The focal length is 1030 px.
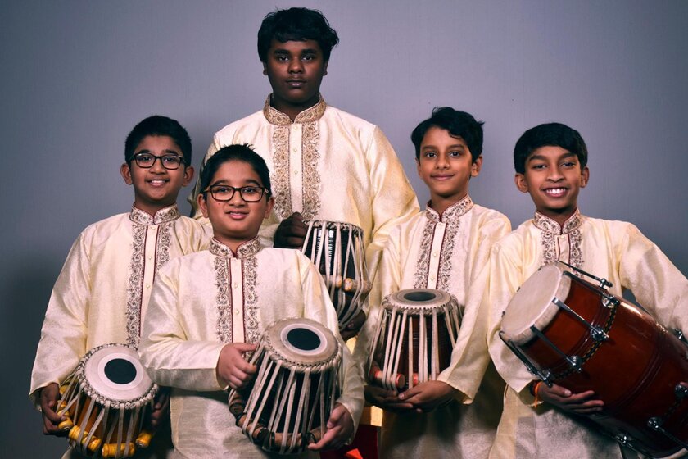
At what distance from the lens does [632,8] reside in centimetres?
473

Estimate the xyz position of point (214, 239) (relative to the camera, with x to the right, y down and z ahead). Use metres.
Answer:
(-0.43, 0.03, 3.38)

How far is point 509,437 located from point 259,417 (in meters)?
0.99

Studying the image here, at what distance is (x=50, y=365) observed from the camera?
11.9 feet

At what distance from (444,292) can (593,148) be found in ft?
5.02

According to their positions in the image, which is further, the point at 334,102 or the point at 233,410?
the point at 334,102

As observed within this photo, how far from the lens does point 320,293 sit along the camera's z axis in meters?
3.33

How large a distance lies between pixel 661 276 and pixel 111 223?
1986 millimetres

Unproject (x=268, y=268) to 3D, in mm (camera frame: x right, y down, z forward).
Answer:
(-244, 125, 3314)

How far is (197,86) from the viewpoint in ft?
16.4

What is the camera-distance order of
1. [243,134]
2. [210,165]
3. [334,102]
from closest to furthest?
[210,165]
[243,134]
[334,102]

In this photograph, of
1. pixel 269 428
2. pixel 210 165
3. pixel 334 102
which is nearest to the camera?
pixel 269 428

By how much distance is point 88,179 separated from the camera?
4988 millimetres

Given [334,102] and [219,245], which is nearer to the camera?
[219,245]

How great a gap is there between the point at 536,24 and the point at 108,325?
2.42m

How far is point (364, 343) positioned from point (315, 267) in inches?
17.2

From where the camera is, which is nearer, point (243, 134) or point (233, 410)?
point (233, 410)

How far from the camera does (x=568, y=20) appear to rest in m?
4.75

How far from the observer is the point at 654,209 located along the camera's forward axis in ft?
15.3

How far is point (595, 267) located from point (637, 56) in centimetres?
157

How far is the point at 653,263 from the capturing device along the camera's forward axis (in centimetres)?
345

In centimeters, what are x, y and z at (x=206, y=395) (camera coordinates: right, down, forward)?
(-43, 52, 320)

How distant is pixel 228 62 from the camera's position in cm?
500
